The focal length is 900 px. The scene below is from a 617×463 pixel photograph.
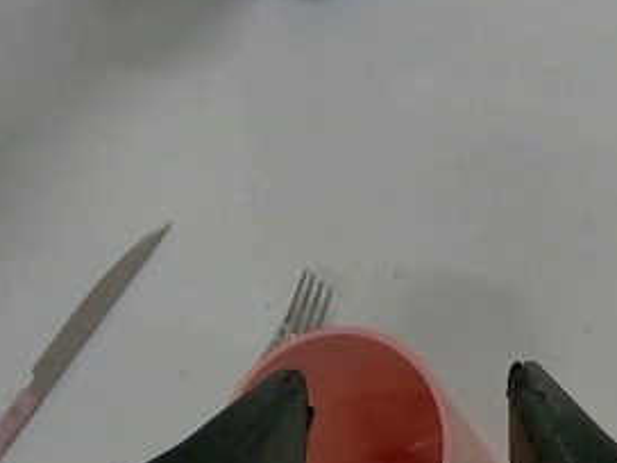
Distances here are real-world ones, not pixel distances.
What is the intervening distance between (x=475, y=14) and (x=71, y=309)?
0.283m

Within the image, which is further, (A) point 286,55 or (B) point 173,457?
(A) point 286,55

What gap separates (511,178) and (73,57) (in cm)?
31.9

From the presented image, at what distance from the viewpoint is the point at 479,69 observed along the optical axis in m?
0.479

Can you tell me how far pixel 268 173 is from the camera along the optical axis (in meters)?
0.512

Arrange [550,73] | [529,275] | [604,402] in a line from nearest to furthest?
[604,402], [529,275], [550,73]

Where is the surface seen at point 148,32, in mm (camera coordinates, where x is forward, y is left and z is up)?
(599, 100, 127)

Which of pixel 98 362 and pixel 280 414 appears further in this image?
pixel 98 362

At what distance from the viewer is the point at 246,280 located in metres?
0.492

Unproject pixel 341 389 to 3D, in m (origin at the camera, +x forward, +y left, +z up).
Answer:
(0.345, -0.013, -0.061)

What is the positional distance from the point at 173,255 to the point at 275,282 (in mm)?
70

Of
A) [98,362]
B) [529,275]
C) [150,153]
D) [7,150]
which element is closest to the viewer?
[529,275]

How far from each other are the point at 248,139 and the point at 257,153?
1.2 cm

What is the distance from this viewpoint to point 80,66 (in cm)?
61.3

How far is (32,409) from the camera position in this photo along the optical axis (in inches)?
20.39

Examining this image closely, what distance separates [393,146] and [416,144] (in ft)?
0.042

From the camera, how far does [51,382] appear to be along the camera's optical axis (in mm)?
521

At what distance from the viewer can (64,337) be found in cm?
52.9

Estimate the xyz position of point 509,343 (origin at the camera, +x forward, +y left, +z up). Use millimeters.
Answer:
(413, -94, -53)

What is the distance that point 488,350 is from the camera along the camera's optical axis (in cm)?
41.6

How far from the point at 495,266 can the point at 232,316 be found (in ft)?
0.475

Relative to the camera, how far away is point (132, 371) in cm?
50.1
